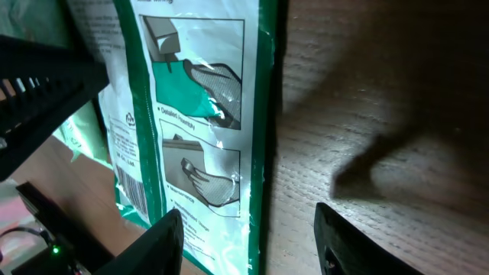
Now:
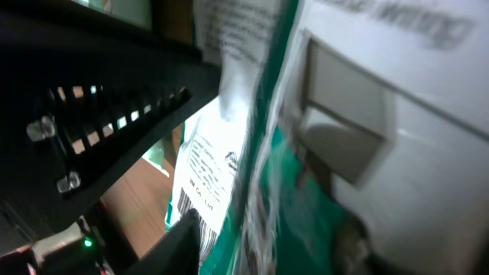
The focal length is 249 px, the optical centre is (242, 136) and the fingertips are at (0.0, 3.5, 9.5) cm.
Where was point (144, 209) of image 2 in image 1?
[103, 204]
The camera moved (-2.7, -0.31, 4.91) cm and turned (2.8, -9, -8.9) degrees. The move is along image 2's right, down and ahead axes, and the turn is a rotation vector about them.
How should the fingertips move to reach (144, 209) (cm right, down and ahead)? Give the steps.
Match in image 1: (103, 204)
Lens distortion: small
Corrected for the turn = (103, 204) rotated by (-2.8, 9, 8.9) degrees = (140, 194)
Parallax in y = 194 - 209 = -15 px
Pixels from centre = 194 - 136 = 58 px
Depth = (focal length * move down - pixels from centre * move ahead) / parallax = (249 * (-0.31) - 58 * 4.91) / (-15) = (-77.19 - 284.78) / (-15) = -361.97 / (-15) = 24.1 cm
Right of the camera ~ -9.6 cm
Down from the camera ~ 7.2 cm
Offset = (right, down, depth) - fingertips = (-9.6, 7.2, 24.1) - (0.0, 3.5, 9.5) = (-9.6, 3.7, 14.6) cm
Is that point where the fingertips would close? no
